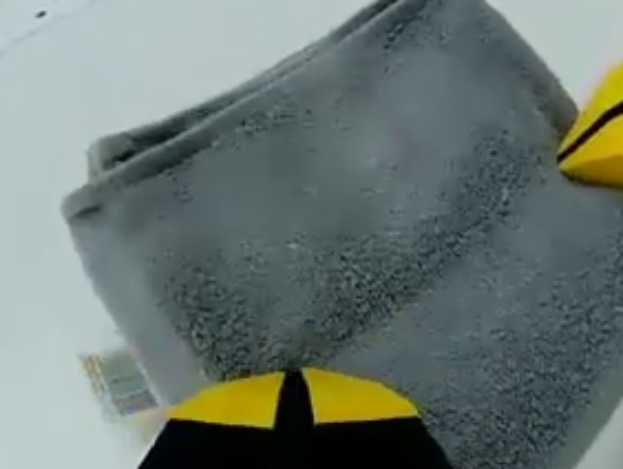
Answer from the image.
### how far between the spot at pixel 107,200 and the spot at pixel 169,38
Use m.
0.160 metres

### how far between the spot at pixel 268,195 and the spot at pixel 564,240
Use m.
0.099 metres

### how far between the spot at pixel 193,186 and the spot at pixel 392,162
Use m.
0.065 metres

